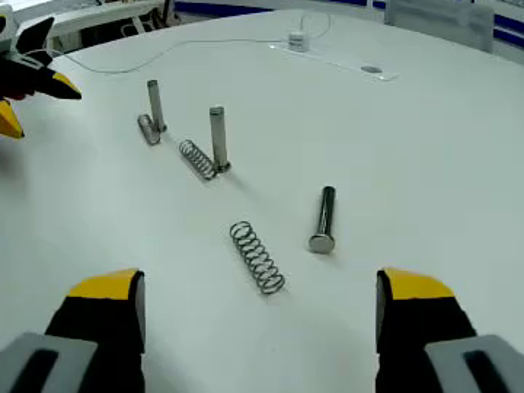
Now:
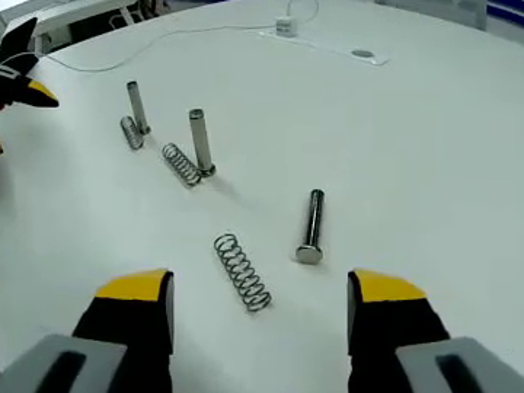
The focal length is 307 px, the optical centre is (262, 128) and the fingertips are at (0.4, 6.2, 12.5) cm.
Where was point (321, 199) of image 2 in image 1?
[332, 195]
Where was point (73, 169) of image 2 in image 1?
[87, 161]
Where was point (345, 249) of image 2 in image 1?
[355, 241]
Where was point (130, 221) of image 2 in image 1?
[145, 210]
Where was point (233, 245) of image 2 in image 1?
[248, 231]
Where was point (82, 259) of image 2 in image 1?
[93, 246]
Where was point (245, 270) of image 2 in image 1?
[260, 254]
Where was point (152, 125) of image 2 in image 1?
[167, 124]
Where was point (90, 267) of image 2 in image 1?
[102, 254]
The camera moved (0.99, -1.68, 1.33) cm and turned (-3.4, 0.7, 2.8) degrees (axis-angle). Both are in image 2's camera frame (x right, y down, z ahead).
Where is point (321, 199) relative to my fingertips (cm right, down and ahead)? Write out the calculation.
Match in image 1: (332, 195)
Lens distortion: small
Corrected for the turn = (332, 195) rotated by (3.4, -0.7, -2.8) degrees = (330, 173)
Parallax in y = 173 − 199 = -26 px
Pixels from centre = 173 − 128 = 45 px
Depth = (focal length × move down − pixels from centre × move ahead) / parallax = (307 × (-1.68) − 45 × 1.33) / (-26) = (-515.76 − 59.85) / (-26) = -575.61 / (-26) = 22.1 cm
Right of the camera ≈ 4.4 cm
Down from the camera ≈ 5.3 cm
From the fingertips = (right, down, depth) − fingertips = (4.4, 5.3, 22.1) − (0.4, 6.2, 12.5) = (4.0, -0.9, 9.6) cm
Between the fingers? no
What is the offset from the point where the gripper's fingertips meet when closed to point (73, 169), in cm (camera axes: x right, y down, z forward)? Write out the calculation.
Match in image 1: (87, 161)
Lens distortion: too large to triangulate
Estimated depth ≈ 26.5 cm
Right of the camera ≈ -19.0 cm
Down from the camera ≈ 4.2 cm
From the fingertips = (right, down, depth) − fingertips = (-19.0, 4.2, 26.5) − (0.4, 6.2, 12.5) = (-19.4, -2.0, 14.0) cm
Between the fingers? no
